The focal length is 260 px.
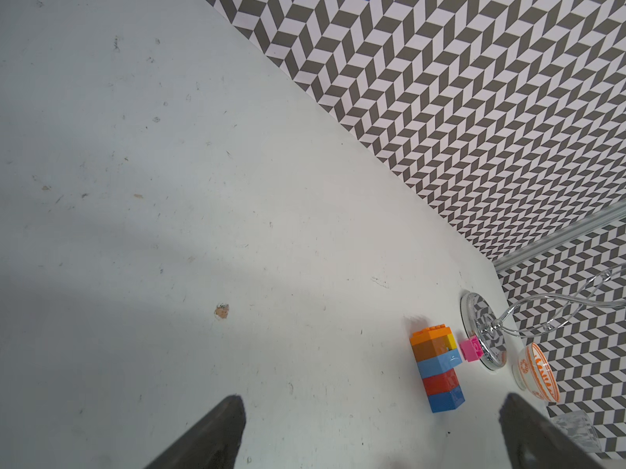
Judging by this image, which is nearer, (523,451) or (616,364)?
(523,451)

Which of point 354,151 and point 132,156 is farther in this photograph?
point 354,151

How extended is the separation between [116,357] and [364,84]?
464 millimetres

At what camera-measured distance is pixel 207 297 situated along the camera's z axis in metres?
0.21

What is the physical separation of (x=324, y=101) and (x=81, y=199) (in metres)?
0.38

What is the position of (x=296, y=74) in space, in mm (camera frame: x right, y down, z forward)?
(-21, -242, 455)

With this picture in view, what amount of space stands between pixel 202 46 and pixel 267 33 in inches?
4.58

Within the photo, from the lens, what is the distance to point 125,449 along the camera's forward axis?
147 millimetres

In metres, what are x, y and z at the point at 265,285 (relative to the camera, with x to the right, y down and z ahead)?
(-0.039, 0.044, 0.242)

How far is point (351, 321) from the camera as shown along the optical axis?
283 mm

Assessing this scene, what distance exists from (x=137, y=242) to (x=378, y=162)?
1.462 ft

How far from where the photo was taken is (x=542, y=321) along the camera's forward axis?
67.6cm

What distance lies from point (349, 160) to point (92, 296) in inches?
14.68

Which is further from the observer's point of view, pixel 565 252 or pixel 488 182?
pixel 565 252

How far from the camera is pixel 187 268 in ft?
0.69

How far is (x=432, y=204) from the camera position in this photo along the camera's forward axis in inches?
25.02

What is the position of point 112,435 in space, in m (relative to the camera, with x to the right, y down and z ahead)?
(-0.100, 0.096, 0.148)

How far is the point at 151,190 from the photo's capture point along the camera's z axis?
0.739ft

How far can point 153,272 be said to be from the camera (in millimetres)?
197

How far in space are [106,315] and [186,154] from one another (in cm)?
14.1

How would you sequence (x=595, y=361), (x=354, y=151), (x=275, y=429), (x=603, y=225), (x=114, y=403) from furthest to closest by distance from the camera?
(x=603, y=225) → (x=595, y=361) → (x=354, y=151) → (x=275, y=429) → (x=114, y=403)

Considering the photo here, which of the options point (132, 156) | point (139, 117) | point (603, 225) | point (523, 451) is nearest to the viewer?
point (523, 451)

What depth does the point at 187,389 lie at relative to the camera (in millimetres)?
173
